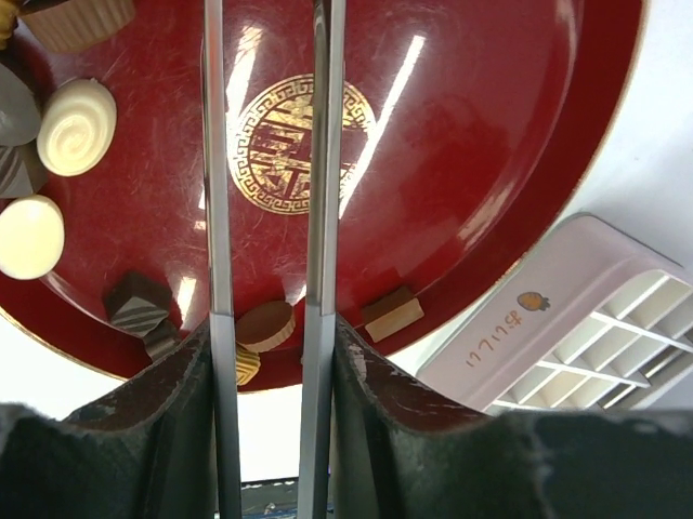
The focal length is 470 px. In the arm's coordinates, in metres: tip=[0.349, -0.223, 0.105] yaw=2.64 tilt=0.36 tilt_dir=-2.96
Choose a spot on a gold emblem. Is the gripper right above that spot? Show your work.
Gold emblem: pixel (296, 144)
Where the gripper would land: (221, 187)
Offset right in the image ≈ 0.036 m
Offset up in the image ≈ 0.017 m
Image right, in the arm's axes = (cos(yaw), sin(yaw)) = (cos(2.64), sin(2.64)) = (-0.877, 0.481)
Image up, in the arm's axes = (-sin(yaw), cos(yaw)) = (-0.481, -0.877)
Move = offset right * image right + offset up * image up = 0.036 * (-0.877, 0.481) + 0.017 * (-0.481, -0.877) = (-0.040, 0.002) m
Target = tip + move = (0.349, -0.223) + (-0.040, 0.002) = (0.309, -0.221) m
Distance to move = sqrt((-0.040)^2 + 0.002^2) = 0.040 m
Lined up (within 0.02 m)? 0.040 >= 0.02, so no
